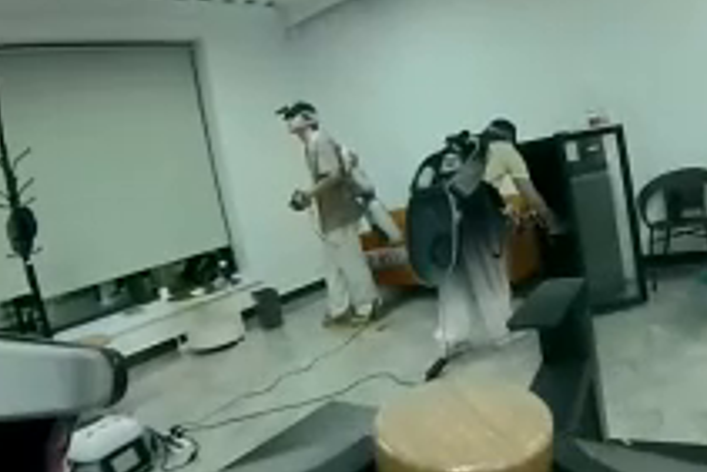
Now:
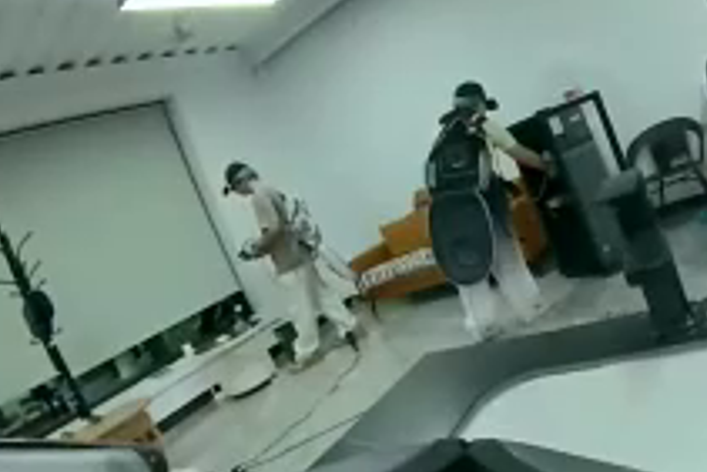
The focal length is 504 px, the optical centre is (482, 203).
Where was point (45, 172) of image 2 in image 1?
[59, 91]
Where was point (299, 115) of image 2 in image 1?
[326, 84]
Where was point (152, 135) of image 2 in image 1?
[173, 75]
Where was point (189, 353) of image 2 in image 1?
[163, 297]
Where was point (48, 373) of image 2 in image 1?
[22, 288]
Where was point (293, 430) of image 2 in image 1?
[247, 399]
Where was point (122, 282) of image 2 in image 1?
[112, 213]
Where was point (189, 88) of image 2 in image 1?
[219, 36]
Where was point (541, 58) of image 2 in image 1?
[574, 78]
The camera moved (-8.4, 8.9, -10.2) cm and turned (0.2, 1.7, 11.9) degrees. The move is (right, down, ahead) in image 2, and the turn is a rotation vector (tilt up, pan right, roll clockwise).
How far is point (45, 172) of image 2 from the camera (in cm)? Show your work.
Same point in image 1: (59, 91)
Lens distortion: too large to triangulate
Depth by eye ≈ 320.5 cm
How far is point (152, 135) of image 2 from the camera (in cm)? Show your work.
Same point in image 1: (173, 75)
Lens distortion: too large to triangulate
Depth by eye ≈ 399.7 cm
